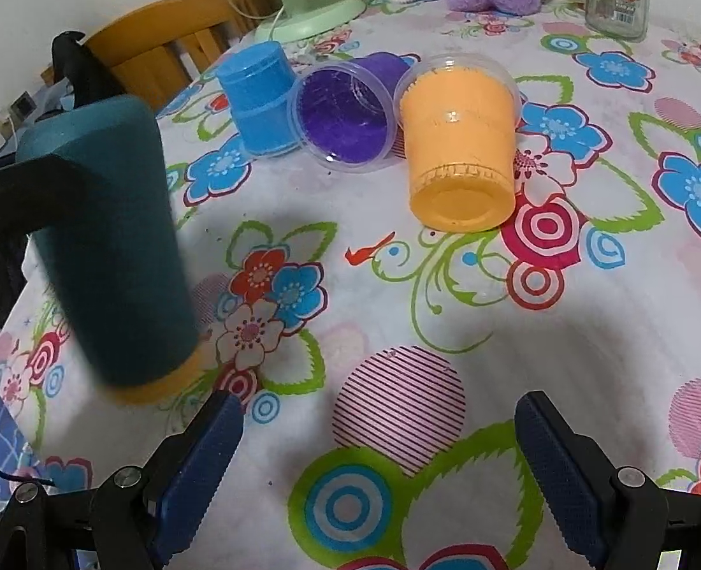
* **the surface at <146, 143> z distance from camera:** 10.0 centimeters
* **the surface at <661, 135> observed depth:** 20.9 centimeters
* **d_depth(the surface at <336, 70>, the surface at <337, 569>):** 9.3 centimeters
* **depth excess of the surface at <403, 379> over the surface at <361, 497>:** 2.5 centimeters
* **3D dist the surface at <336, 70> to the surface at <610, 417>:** 24.6 centimeters
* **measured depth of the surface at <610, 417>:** 13.4 centimeters
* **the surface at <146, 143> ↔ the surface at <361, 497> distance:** 15.4 centimeters
